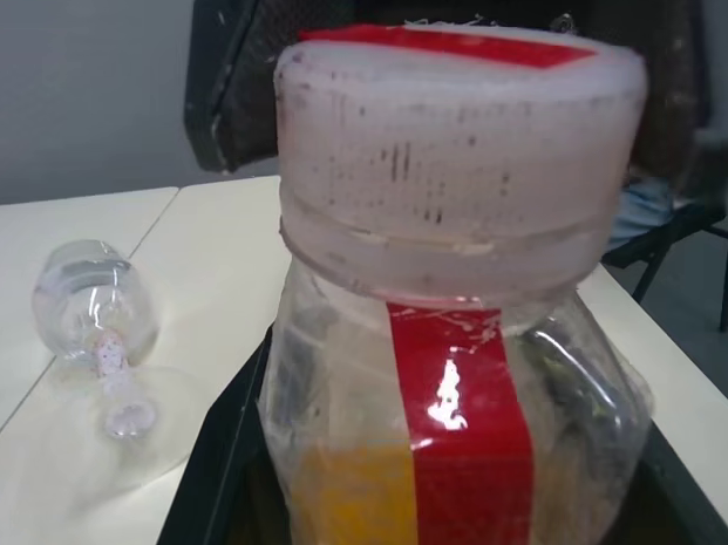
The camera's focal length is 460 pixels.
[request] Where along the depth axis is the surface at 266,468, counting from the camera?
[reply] 6.1 cm
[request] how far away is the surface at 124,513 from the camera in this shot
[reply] 22.1 cm
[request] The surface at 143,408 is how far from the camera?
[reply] 27.2 cm
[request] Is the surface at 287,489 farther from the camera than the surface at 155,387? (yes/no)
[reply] no
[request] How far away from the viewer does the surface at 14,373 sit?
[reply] 31.4 cm
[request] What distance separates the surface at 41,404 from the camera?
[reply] 28.5 cm
